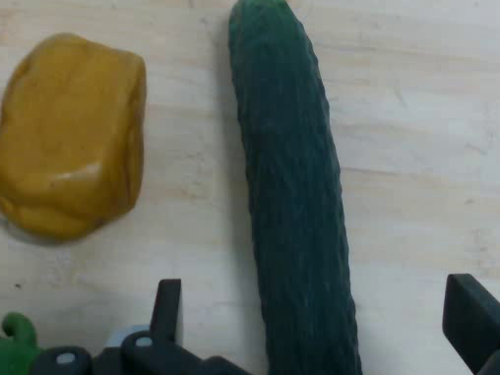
The overall length of the yellow-brown potato works out to 3.3 in.
To fit around the yellow-brown potato, the fingers should spread 2.2 in.
